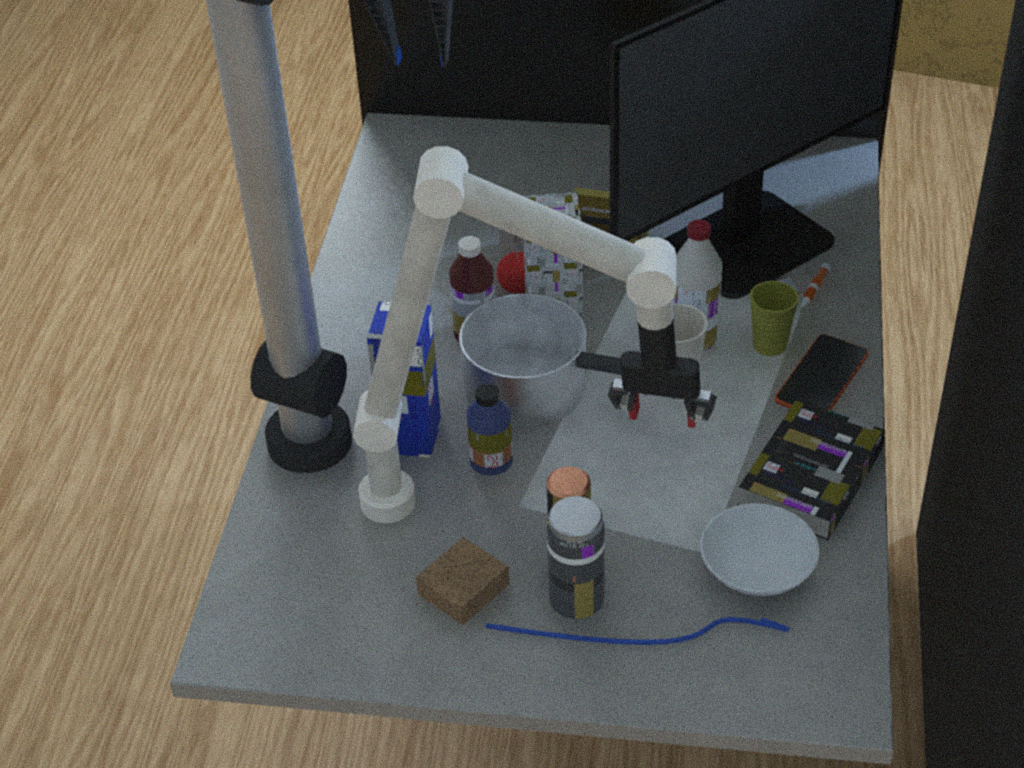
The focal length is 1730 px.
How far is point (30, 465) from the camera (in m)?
3.627
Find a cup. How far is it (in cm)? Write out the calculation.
Location: (772, 316)
Edge pixels: (774, 281), (774, 355)
Size in the image = 355 - 281 = 74 px
Actual size ≈ 10.2 cm
Depth = focal length × actual size / size in the image = 1730 × 10.2 / 74 = 238.5 cm
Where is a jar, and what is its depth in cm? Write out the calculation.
Location: (576, 557)
Edge pixels: (548, 557), (604, 557)
Size in the image = 604 - 548 = 56 px
Actual size ≈ 6.5 cm
Depth = focal length × actual size / size in the image = 1730 × 6.5 / 56 = 200.8 cm
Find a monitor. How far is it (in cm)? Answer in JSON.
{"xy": [739, 119], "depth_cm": 239.6}
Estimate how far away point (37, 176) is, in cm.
437.6
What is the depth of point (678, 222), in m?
2.630
